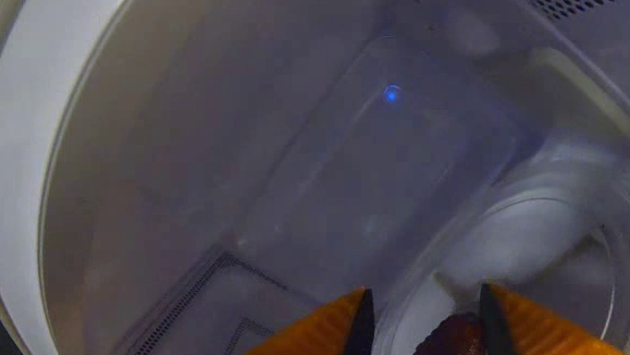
* **proximity winner the spot at pixel (x=419, y=297) vs the spot at pixel (x=569, y=16):** the spot at pixel (x=569, y=16)
* **the spot at pixel (x=439, y=278) distance from viewpoint:** 10.1 inches
* **the spot at pixel (x=575, y=69) depth:** 4.2 inches
* **less depth (the spot at pixel (x=371, y=186) vs the spot at pixel (x=437, y=288)):** the spot at pixel (x=437, y=288)
* **the spot at pixel (x=303, y=234) z distance from camera:** 12.6 inches
* **the spot at pixel (x=437, y=288) → the spot at pixel (x=575, y=69) length:** 8.1 inches
* **line length the spot at pixel (x=371, y=186) to the spot at pixel (x=419, y=297):** 4.5 inches
